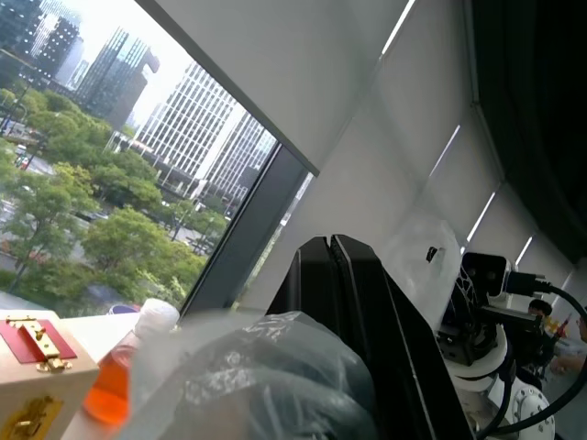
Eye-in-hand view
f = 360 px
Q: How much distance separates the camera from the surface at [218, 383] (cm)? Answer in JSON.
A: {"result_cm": 5}
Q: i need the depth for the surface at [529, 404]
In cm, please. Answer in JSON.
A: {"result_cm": 29}
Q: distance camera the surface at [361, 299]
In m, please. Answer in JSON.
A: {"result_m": 0.07}
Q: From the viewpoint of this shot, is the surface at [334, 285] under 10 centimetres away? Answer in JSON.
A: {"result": true}
